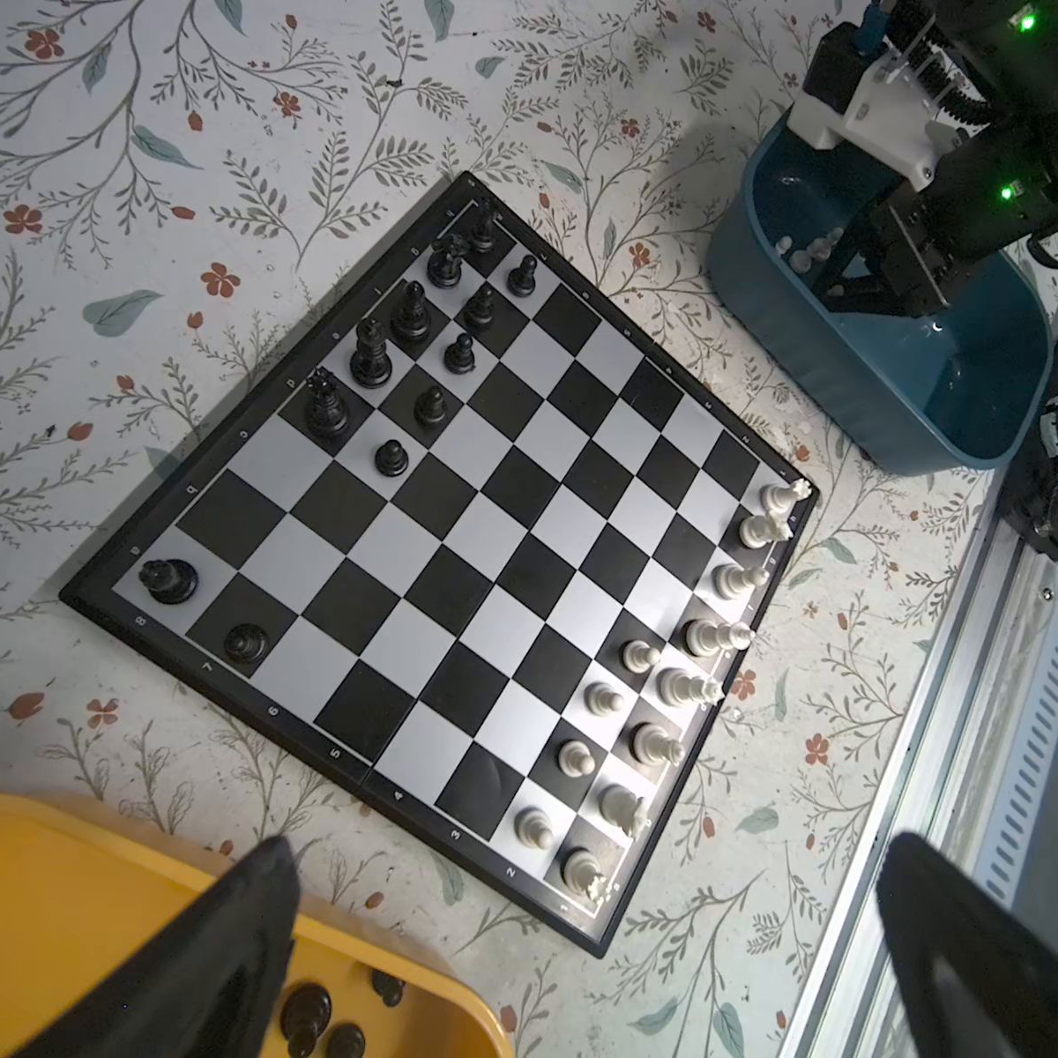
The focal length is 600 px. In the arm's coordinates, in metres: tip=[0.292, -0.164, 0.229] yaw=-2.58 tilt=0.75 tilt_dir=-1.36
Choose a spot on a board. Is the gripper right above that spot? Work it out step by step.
Board: pixel (449, 592)
Spot straight below the gripper: (450, 745)
Error right in the image: about -0.004 m
Error up in the image: about 0.067 m
Image right, in the arm's axes = (cos(yaw), sin(yaw)) = (cos(-2.58), sin(-2.58)) = (-0.846, -0.533)
Image up, in the arm's axes = (-sin(yaw), cos(yaw)) = (0.533, -0.846)
Move = error right * image right + error up * image up = -0.004 * (-0.846, -0.533) + 0.067 * (0.533, -0.846) = (0.039, -0.055) m
New position = tip + move = (0.292, -0.164) + (0.039, -0.055) = (0.331, -0.219) m
Distance to move = sqrt(0.039^2 + (-0.055)^2) = 0.067 m
Lined up (within 0.02 m)? 0.067 >= 0.02, so no
